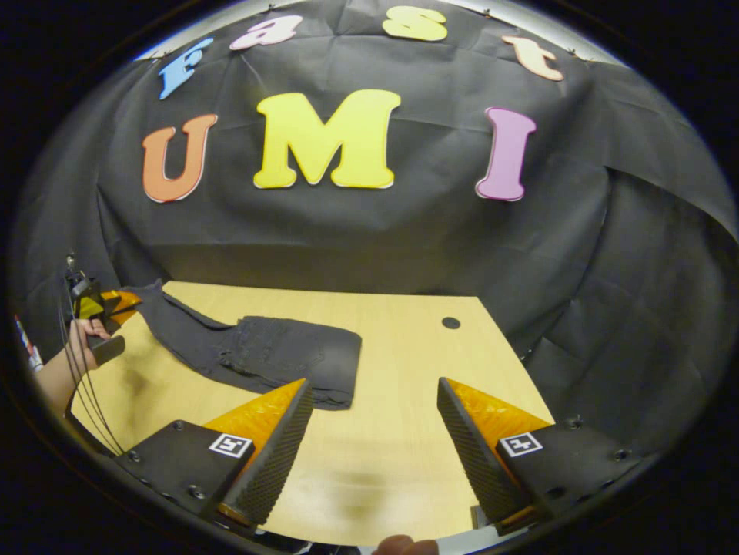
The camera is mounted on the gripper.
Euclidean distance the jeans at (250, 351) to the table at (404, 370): 335 mm
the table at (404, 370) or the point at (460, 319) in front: the table at (404, 370)
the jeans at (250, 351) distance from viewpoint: 461 mm
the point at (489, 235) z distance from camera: 638 mm
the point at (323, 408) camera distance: 388 mm
